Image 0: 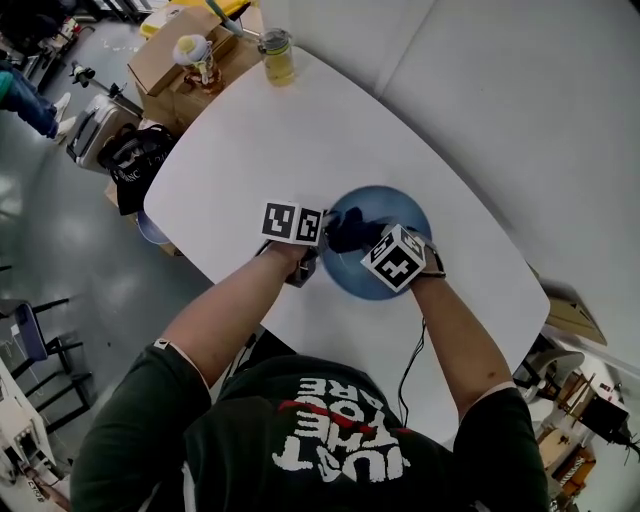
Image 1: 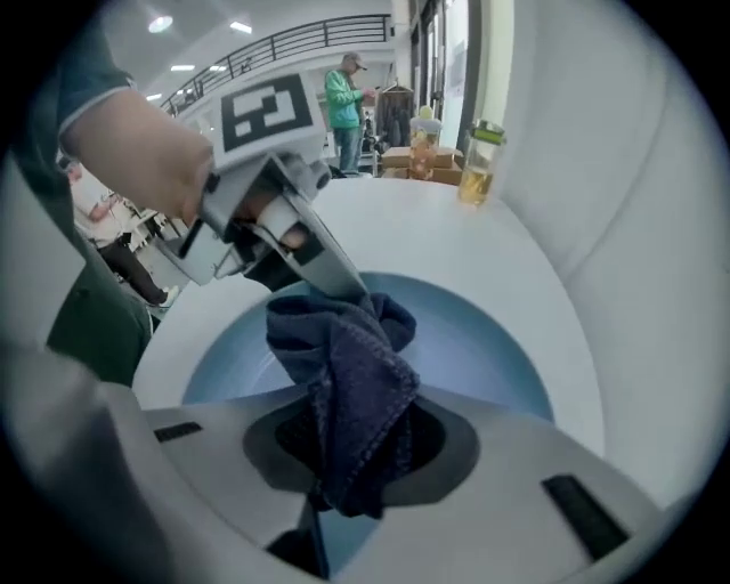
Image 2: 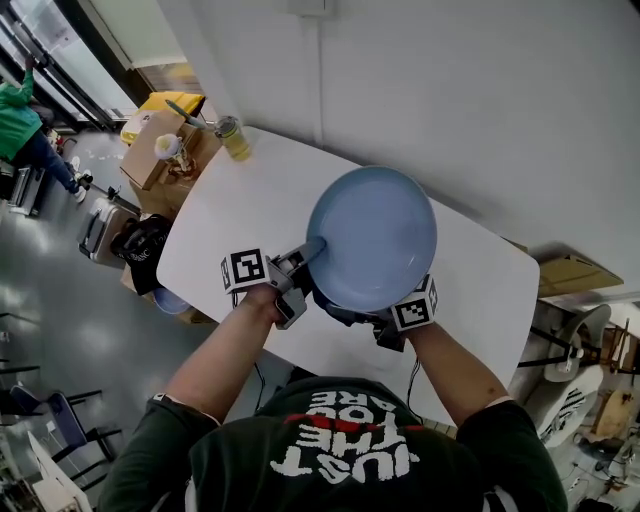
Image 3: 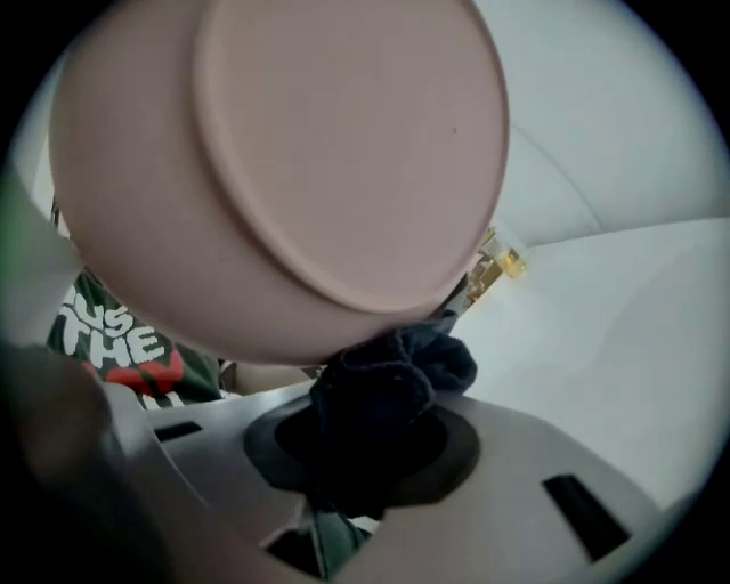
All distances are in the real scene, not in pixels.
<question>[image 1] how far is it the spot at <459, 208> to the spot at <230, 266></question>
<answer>Approximately 38.9 cm.</answer>
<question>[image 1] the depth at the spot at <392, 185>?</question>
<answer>Its depth is about 39.0 cm.</answer>
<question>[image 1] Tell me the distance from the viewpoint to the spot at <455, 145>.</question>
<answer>It's 100.3 cm away.</answer>
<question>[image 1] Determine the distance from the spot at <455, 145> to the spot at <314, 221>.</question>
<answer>About 159.6 cm.</answer>
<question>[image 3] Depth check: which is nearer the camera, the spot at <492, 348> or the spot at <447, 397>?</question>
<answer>Looks like the spot at <447, 397>.</answer>
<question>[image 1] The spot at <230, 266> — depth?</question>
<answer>10.6 cm or so.</answer>
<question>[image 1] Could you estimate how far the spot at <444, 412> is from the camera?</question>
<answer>I'd estimate 6.3 cm.</answer>
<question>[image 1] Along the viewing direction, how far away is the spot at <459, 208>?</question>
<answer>31.2 cm.</answer>
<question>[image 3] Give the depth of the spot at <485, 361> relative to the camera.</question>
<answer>Roughly 30.6 cm.</answer>
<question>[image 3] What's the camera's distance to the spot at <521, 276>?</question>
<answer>38.0 cm.</answer>
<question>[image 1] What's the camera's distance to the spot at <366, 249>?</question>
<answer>Around 23.8 cm.</answer>
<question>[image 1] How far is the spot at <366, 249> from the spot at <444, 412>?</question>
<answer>About 21.2 cm apart.</answer>
